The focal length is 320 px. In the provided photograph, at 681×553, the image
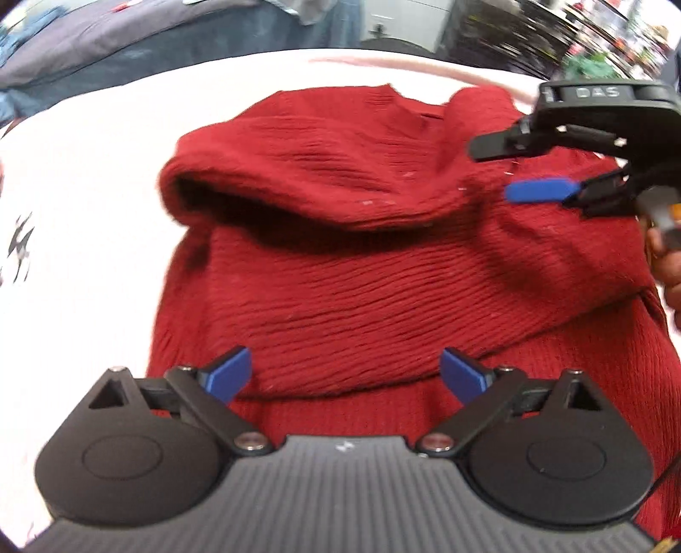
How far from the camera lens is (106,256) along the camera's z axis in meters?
0.21

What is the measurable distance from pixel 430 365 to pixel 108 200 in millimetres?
305

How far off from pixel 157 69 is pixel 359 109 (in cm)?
76.8

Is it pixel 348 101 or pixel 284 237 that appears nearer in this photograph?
pixel 284 237

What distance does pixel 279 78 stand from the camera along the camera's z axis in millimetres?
350

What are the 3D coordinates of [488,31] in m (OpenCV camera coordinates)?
(0.440, -0.747, 0.689)

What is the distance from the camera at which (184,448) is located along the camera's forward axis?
5.3 centimetres

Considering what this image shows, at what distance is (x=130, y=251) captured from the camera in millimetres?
217

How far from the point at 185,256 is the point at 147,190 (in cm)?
10.9

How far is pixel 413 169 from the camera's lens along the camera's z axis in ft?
0.80

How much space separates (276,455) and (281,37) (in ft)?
2.85

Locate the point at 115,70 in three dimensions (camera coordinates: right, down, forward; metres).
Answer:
(-0.688, -0.607, 0.610)

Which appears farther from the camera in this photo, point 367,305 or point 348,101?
point 348,101

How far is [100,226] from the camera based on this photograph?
0.22 metres

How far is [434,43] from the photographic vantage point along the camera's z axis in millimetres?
1162

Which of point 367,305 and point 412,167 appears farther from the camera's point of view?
point 412,167

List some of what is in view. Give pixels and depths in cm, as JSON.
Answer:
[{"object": "red ribbed knit sweater", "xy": [383, 263], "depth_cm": 19.0}, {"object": "white sheet-covered tabletop", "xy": [94, 169], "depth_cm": 24.8}]

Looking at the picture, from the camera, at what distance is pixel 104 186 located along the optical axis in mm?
241
